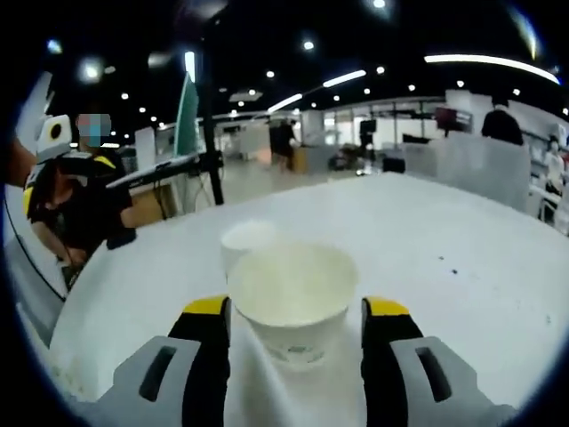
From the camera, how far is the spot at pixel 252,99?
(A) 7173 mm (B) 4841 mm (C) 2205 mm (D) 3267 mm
B
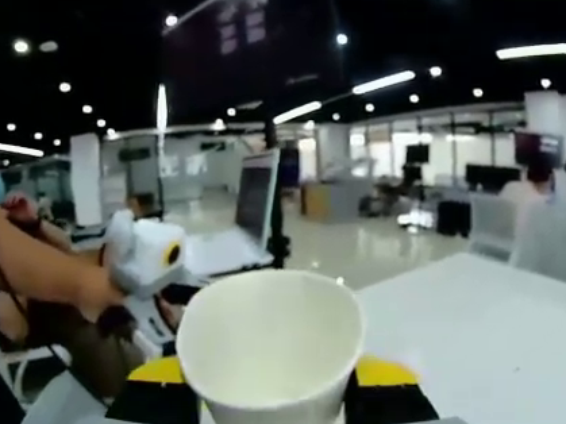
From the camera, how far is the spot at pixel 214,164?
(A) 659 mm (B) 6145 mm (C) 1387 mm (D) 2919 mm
B
